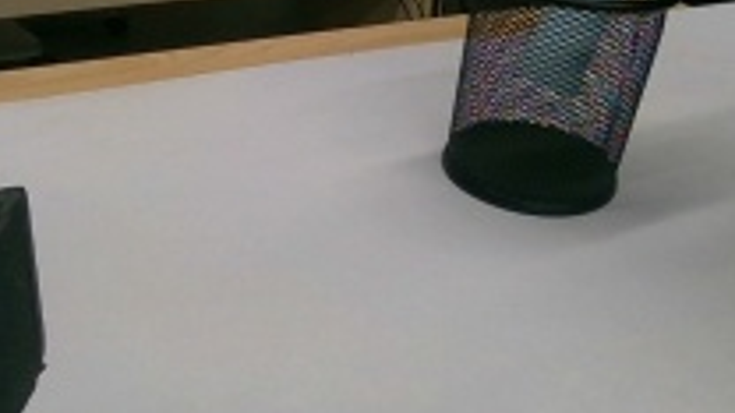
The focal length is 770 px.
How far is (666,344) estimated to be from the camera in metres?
0.277

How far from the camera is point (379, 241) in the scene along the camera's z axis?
31.6 cm

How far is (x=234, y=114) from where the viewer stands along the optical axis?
1.325 ft

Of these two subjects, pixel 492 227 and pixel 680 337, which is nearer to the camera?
pixel 680 337

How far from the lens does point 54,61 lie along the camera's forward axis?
5.972ft

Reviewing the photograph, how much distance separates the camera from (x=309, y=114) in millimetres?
411

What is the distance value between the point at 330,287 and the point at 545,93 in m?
0.121

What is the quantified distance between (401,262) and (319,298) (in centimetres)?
4.0

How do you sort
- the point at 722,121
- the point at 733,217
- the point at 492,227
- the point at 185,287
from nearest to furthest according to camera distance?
the point at 185,287
the point at 492,227
the point at 733,217
the point at 722,121

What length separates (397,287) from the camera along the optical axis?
291 mm

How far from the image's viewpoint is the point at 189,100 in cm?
41.3

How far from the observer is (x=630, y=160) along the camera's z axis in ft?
1.306

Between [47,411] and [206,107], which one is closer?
[47,411]

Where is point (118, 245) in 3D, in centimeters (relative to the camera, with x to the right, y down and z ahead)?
(-9.8, 1.5, 29.5)

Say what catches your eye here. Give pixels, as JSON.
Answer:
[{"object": "black mesh cup", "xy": [553, 82]}]

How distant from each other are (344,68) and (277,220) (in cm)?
17.6

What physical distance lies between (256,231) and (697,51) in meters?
0.386

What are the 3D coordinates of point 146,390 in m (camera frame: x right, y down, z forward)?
(-0.068, 0.056, 0.234)
